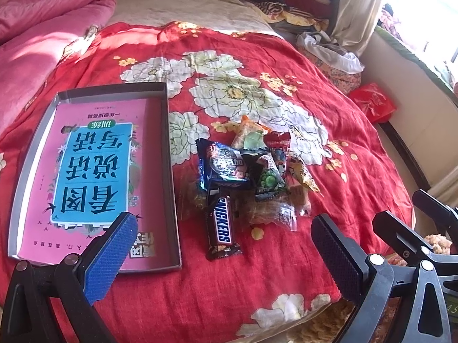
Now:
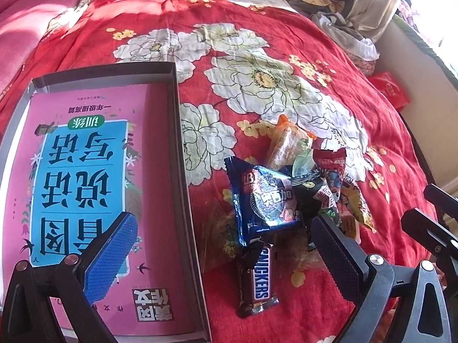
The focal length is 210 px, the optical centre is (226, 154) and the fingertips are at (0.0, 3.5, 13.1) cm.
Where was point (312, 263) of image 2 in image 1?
[264, 215]
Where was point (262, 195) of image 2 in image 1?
[219, 159]
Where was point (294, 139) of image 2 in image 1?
[251, 130]
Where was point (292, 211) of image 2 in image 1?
[243, 173]
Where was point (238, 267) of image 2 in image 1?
[205, 216]
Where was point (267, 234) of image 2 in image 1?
[225, 189]
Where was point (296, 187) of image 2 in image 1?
[244, 156]
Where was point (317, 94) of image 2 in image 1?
[278, 101]
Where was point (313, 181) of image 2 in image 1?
[258, 153]
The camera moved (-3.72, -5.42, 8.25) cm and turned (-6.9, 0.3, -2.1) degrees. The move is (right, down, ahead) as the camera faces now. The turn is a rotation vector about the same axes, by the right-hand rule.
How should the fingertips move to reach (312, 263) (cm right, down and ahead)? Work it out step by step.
Match in image 1: (264, 215)
Lens distortion: too large to triangulate
Depth by eye ≈ 15.9 cm
Right of the camera ≈ 7.8 cm
Down from the camera ≈ 9.8 cm
Offset = (right, down, depth) - fingertips = (7.8, 9.8, 15.9) - (0.0, 3.5, 13.1) = (7.8, 6.3, 2.8) cm
Between the fingers? no
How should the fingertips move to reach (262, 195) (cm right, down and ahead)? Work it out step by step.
Match in image 1: (219, 159)
Lens distortion: small
With the camera's turn undone = (219, 159) rotated by (6.9, -0.3, 2.1) degrees = (218, 133)
Parallax in y = 133 - 195 = -62 px
Pixels from centre = 133 - 154 = -21 px
Depth = (focal length · move down - pixels from centre · move ahead) / parallax = (210 · (-5.42) - (-21) · 8.25) / (-62) = (-1138.2 - (-173.25)) / (-62) = -964.95 / (-62) = 15.6 cm
Right of the camera = (x - centre x) · depth / focal length = (262 - 226) · 15.6 / 210 = 2.7 cm
Down from the camera = (y - centre y) · depth / focal length = (195 - 154) · 15.6 / 210 = 3.0 cm
Offset = (right, down, depth) - fingertips = (2.7, 3.0, 15.6) - (0.0, 3.5, 13.1) = (2.7, -0.5, 2.5) cm
Between the fingers? no
